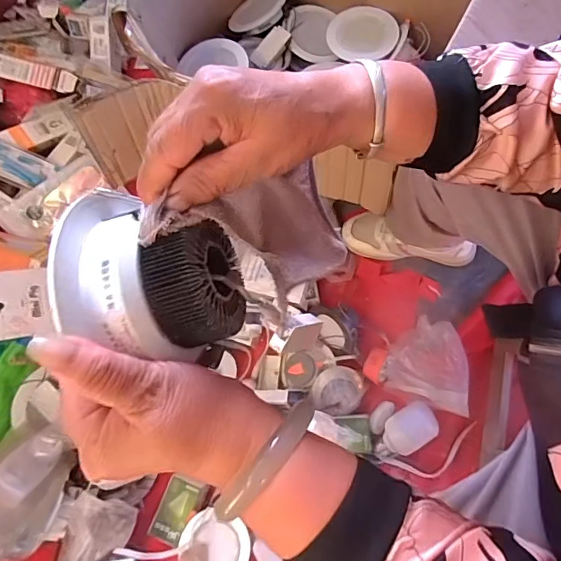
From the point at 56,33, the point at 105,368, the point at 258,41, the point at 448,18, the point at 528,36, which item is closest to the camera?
the point at 105,368

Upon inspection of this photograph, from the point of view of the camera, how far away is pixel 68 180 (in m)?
0.92

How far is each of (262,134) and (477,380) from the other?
0.67m

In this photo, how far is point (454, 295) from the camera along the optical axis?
791 millimetres

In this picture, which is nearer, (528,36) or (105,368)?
(105,368)

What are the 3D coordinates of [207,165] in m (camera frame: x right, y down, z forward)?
(-0.038, -0.063, 0.242)

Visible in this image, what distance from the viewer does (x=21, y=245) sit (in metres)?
0.89

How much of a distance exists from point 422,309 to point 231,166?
2.093ft

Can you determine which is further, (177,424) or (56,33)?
(56,33)

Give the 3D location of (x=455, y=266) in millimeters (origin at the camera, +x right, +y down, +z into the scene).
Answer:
(329, -28, 804)

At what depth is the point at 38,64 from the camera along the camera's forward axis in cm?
94.9

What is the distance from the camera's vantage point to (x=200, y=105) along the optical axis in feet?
0.73

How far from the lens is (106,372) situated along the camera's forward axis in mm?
228

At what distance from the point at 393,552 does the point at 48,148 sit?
98.8 cm

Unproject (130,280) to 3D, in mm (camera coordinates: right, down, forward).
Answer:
(-75, -2, 248)

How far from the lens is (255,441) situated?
258 mm

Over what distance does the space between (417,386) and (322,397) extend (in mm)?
152

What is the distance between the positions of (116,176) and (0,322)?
25.6 cm

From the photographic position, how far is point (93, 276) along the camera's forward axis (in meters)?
0.25

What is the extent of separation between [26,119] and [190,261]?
88.8 centimetres

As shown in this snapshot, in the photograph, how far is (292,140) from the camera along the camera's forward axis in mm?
234

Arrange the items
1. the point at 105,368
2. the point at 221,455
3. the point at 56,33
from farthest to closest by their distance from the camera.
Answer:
1. the point at 56,33
2. the point at 221,455
3. the point at 105,368

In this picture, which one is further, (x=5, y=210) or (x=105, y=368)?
(x=5, y=210)
